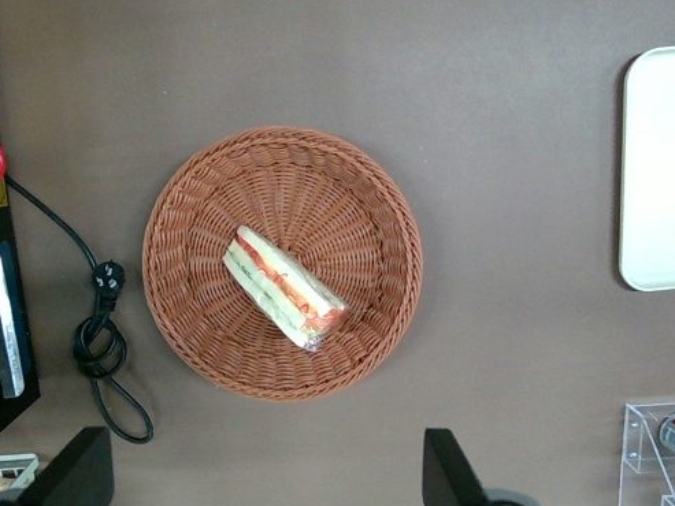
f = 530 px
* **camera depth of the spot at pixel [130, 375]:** 623 millimeters
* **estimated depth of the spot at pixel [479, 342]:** 636 millimeters
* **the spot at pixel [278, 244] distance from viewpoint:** 584 millimeters
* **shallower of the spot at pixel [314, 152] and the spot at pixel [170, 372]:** The spot at pixel [314, 152]
